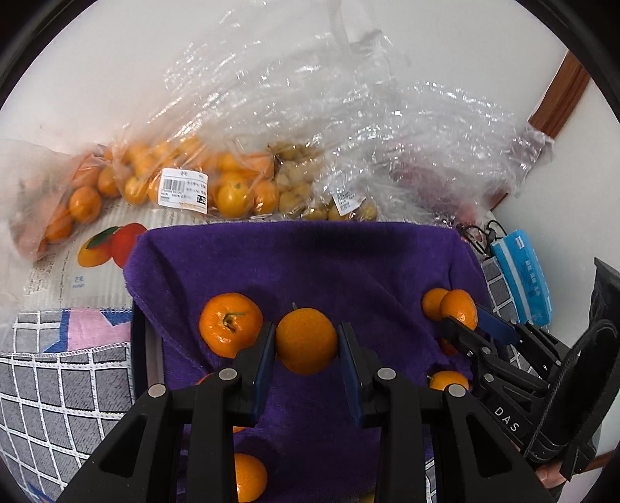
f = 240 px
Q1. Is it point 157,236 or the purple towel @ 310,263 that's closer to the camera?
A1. Point 157,236.

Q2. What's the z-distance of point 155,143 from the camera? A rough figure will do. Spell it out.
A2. One hundred seventy millimetres.

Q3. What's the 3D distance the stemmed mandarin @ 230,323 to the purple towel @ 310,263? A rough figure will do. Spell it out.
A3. Ninety-three millimetres.

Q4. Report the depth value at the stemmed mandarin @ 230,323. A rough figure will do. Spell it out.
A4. One hundred thirty-two millimetres.

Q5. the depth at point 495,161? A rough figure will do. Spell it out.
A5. One hundred sixty-two millimetres.

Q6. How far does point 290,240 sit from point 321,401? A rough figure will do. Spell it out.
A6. One hundred twenty-six millimetres.

